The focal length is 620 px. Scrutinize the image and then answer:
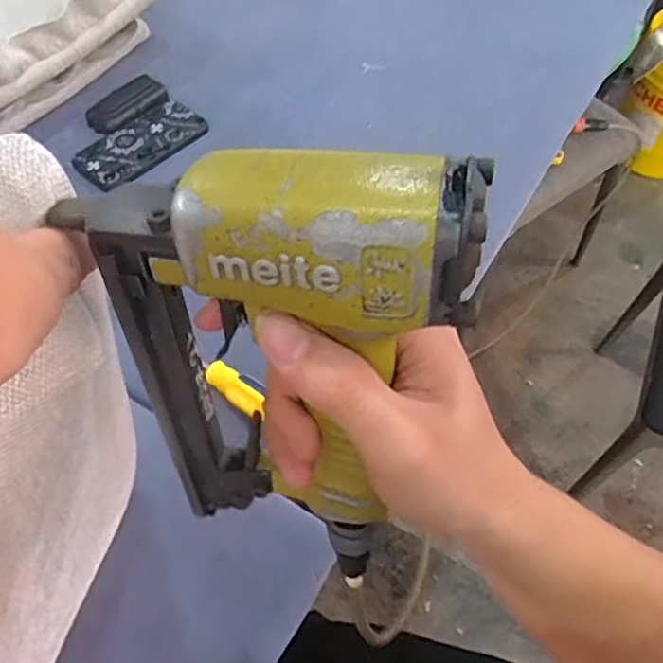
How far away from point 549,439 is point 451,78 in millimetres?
897

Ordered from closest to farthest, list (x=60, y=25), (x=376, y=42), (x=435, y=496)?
(x=435, y=496)
(x=60, y=25)
(x=376, y=42)

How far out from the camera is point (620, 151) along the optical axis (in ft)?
4.616

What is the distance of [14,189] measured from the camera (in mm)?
203

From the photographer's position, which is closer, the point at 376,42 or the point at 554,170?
the point at 376,42

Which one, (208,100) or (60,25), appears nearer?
(60,25)

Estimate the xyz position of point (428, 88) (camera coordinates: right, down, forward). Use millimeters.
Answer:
(137, -343, 872)

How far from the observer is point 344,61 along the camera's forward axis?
91.4 centimetres

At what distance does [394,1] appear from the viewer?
1071 mm

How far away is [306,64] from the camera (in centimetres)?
90.7

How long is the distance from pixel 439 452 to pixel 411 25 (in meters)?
0.954

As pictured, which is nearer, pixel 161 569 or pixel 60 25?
pixel 161 569

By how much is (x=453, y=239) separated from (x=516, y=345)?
1497 millimetres

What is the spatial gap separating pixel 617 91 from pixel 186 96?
5.574ft

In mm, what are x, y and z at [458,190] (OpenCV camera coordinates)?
(35, -38, 169)

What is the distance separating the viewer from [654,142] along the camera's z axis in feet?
6.387

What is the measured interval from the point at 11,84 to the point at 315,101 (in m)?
0.382

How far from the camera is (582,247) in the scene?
1.754 meters

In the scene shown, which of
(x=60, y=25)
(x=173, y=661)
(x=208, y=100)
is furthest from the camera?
(x=208, y=100)

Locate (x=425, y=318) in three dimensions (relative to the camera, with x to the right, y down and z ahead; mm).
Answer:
(28, -4, 185)

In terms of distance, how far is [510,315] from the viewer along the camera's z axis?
1.643 m

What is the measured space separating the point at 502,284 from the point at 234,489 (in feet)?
4.995

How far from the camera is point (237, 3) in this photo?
0.998 m
